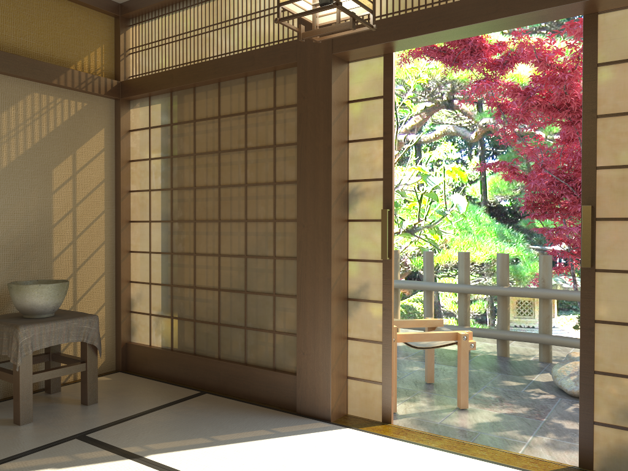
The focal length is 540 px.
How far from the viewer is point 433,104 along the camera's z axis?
9.04 meters

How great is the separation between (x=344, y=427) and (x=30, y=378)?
1896 mm

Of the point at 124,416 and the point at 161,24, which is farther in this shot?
the point at 161,24

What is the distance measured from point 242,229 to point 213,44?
1.37 meters

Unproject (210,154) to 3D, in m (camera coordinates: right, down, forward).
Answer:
(-0.76, -0.59, 3.98)

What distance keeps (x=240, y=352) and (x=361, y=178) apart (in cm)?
150

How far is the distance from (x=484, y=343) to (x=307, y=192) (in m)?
4.05

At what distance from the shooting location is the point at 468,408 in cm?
385

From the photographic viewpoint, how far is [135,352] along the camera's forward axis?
4.43 metres

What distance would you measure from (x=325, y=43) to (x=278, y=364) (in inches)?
82.0

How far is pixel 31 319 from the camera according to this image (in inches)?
136

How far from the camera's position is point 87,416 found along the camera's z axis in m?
3.37

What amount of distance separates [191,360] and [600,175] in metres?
2.97

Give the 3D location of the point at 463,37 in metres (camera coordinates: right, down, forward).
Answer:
(0.82, -1.09, 2.98)

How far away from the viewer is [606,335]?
2.64 metres

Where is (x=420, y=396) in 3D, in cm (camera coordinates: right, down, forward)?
(81, 123, 414)

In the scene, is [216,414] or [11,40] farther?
[11,40]

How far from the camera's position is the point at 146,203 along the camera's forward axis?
14.4 ft

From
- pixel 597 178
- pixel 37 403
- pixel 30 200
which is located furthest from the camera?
pixel 30 200

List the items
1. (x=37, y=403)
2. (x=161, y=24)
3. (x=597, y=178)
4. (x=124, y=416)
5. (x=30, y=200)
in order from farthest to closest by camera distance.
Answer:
(x=161, y=24)
(x=30, y=200)
(x=37, y=403)
(x=124, y=416)
(x=597, y=178)

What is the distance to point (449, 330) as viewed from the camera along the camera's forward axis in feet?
14.0

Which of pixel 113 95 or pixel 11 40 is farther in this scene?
pixel 113 95

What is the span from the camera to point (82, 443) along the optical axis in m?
2.95
